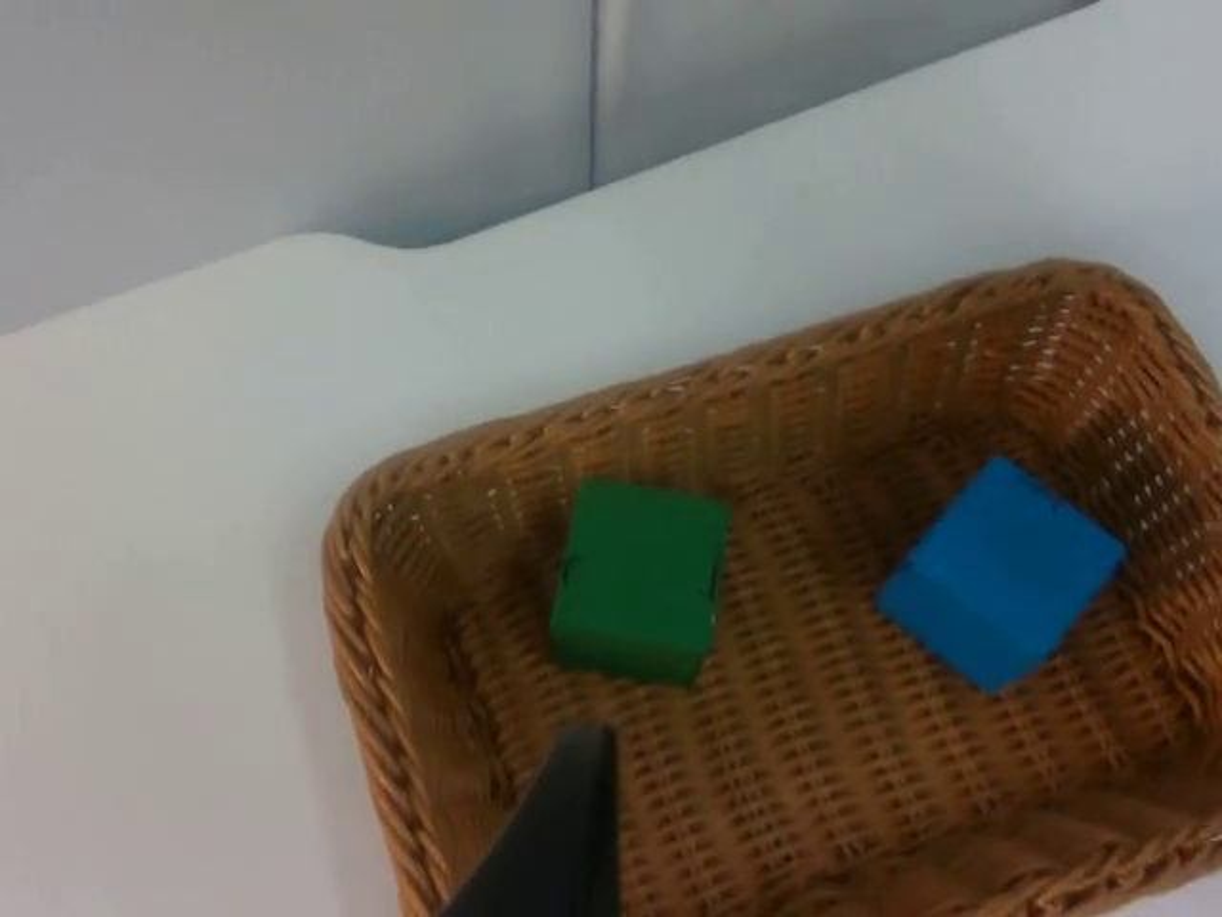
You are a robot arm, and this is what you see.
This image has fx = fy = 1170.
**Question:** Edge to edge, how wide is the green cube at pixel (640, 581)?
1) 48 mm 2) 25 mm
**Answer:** 1)

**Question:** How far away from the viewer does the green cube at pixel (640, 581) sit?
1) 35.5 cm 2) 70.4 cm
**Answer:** 1)

